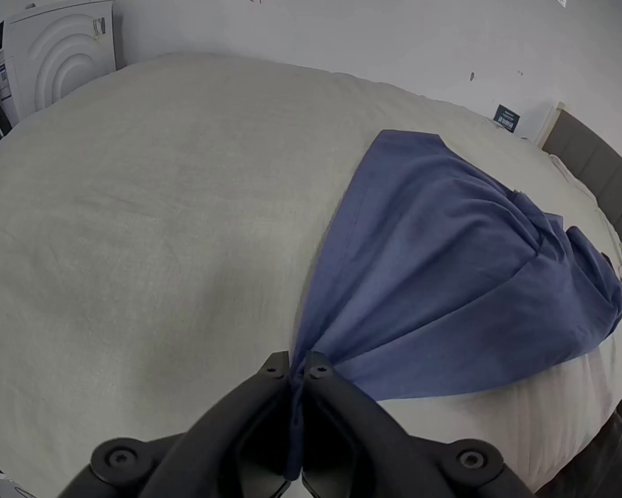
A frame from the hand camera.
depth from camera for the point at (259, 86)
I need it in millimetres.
474 millimetres.
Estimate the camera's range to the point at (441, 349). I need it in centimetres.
16.6 centimetres.
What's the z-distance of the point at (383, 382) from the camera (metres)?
0.150 metres.
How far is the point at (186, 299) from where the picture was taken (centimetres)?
16.0 centimetres.
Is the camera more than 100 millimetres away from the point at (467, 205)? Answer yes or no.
Yes.
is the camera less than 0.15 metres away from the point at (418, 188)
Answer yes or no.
No.
